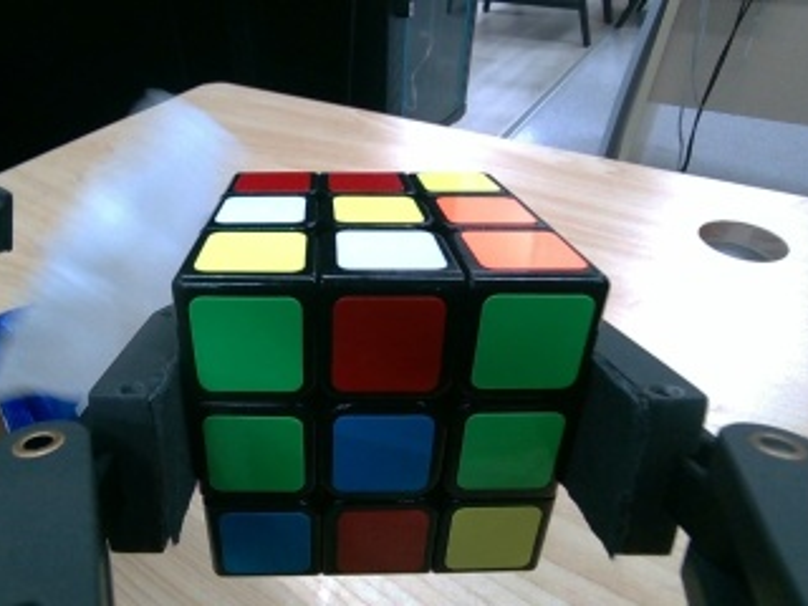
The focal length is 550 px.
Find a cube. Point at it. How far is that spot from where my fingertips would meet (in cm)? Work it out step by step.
Where the fingertips would meet: pixel (367, 334), depth ~ 11.2 cm
Cube: pixel (385, 342), depth ~ 6.7 cm
Ahead = object depth - fingertip depth = 6.7 - 11.2 = -4.5 cm
Right of the fingertips ~ -0.1 cm
Down from the fingertips ~ -0.2 cm
Distance = sqrt(ahead**2 + right**2 + down**2) = sqrt((-4.5)**2 + (-0.1)**2 + (-0.2)**2) = 4.5 cm
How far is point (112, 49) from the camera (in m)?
1.155
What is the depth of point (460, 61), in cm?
190.7
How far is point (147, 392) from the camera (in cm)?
6.0
